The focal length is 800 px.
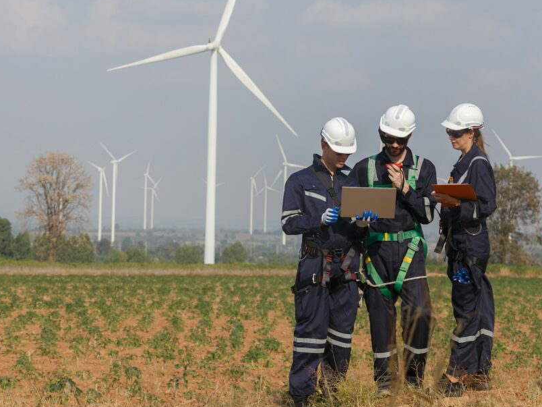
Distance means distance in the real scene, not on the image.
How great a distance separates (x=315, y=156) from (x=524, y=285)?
30.3 metres

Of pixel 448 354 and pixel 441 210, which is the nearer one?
pixel 448 354

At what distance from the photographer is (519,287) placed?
32266 mm

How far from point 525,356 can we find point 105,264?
3891 cm

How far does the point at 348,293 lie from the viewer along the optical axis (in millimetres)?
6539

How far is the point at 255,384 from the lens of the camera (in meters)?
9.88

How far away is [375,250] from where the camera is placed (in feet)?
21.9

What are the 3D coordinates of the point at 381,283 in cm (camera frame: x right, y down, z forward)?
(92, 66, 662)

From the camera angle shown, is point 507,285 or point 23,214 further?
point 23,214

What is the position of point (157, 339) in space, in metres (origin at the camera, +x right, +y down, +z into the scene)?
(-1.99, 2.39, 13.92)

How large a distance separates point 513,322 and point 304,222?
510 inches

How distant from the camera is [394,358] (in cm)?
684

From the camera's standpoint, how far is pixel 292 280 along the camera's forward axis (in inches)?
1470

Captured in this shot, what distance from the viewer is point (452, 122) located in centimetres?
717

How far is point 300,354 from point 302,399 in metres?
0.37

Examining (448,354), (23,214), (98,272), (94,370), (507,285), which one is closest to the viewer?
(448,354)

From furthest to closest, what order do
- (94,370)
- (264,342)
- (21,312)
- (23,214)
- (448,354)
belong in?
(23,214) → (21,312) → (264,342) → (94,370) → (448,354)

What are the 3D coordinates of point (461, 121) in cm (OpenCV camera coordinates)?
(169, -73, 712)

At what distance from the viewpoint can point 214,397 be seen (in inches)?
287

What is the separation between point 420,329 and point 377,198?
1.33m

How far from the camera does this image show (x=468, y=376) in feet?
23.2

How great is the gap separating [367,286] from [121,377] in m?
4.87

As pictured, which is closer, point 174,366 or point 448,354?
point 448,354
